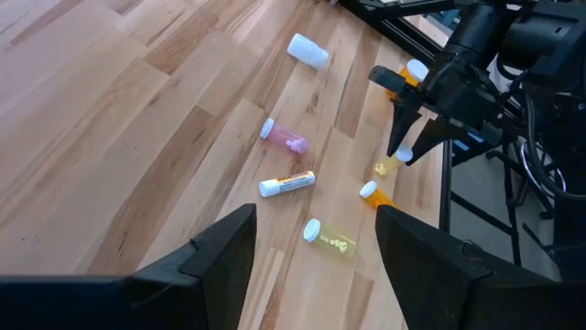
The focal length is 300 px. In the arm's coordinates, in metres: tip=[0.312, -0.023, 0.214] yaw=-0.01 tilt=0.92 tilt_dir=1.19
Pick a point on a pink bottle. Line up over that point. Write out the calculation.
Pink bottle: at (276, 133)
Going straight down, the gripper lands at: (208, 284)
Gap right in the image ≈ 0.061 m
Gap up in the image ≈ 0.190 m
Image right, in the arm's axes = (cos(yaw), sin(yaw)) = (cos(-0.01), sin(-0.01)) = (1.000, -0.010)
Image up, in the arm's axes = (-sin(yaw), cos(yaw)) = (0.010, 1.000)
Move = gap right × image right + gap up × image up = 0.061 × (1.000, -0.010) + 0.190 × (0.010, 1.000) = (0.063, 0.189) m
Goal = tip + move = (0.312, -0.023) + (0.063, 0.189) = (0.375, 0.166) m
Distance to move = √(0.063² + 0.189²) = 0.199 m
Lined up to begin with (within 0.02 m)? 0.199 ≥ 0.02, so no
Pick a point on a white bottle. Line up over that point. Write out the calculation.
White bottle: at (304, 49)
Going straight down, the gripper lands at: (208, 284)
Gap right in the image ≈ 0.098 m
Gap up in the image ≈ 0.348 m
Image right, in the arm's axes = (cos(yaw), sin(yaw)) = (cos(-0.01), sin(-0.01)) = (1.000, -0.010)
Image up, in the arm's axes = (-sin(yaw), cos(yaw)) = (0.010, 1.000)
Move = gap right × image right + gap up × image up = 0.098 × (1.000, -0.010) + 0.348 × (0.010, 1.000) = (0.101, 0.347) m
Goal = tip + move = (0.312, -0.023) + (0.101, 0.347) = (0.413, 0.324) m
Distance to move = √(0.101² + 0.347²) = 0.361 m
Lined up to begin with (within 0.02 m)? 0.361 ≥ 0.02, so no
